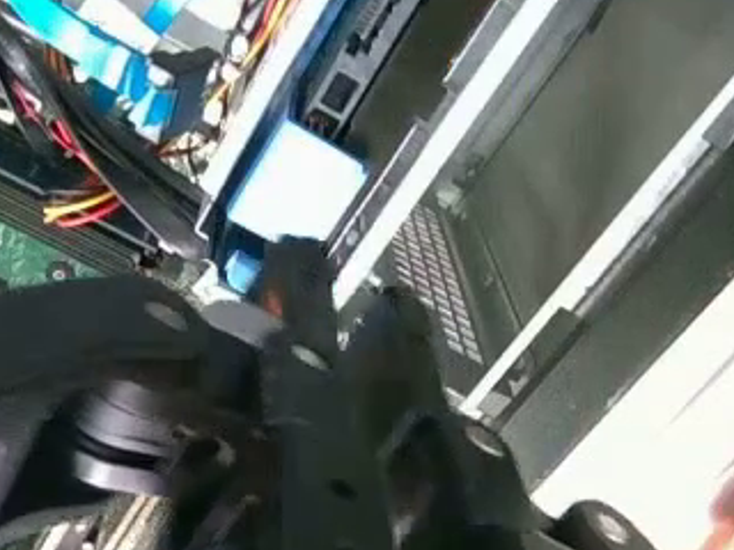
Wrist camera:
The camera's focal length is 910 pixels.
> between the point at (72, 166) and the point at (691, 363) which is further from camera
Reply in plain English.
I'd go with the point at (691, 363).
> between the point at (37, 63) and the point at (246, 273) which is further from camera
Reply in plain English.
I'd go with the point at (37, 63).
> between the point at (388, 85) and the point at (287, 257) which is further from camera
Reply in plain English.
I'd go with the point at (388, 85).
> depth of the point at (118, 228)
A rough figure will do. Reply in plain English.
It's about 0.34 m away.
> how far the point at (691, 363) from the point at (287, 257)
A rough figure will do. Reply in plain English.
Close to 0.32 m.
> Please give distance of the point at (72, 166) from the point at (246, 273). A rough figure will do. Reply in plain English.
Around 0.13 m, point to point.
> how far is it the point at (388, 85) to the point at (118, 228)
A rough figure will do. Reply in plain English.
Somewhere around 0.17 m.
